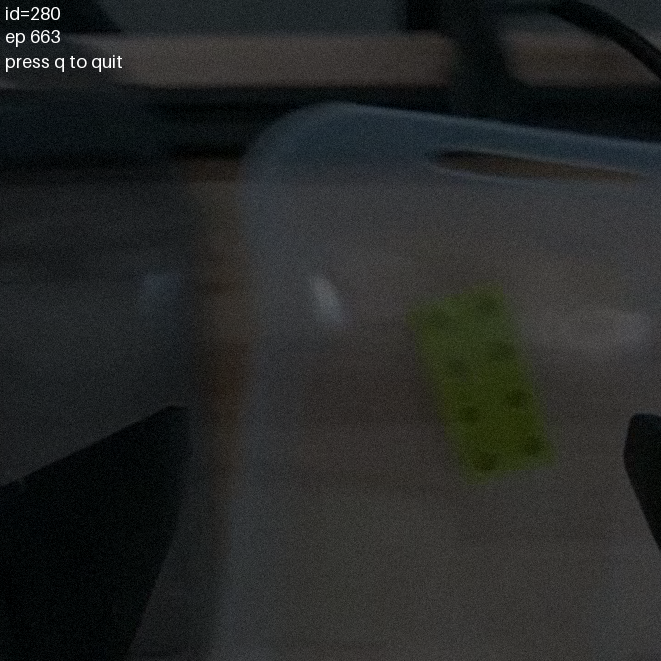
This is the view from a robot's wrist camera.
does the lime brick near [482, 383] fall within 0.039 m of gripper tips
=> No.
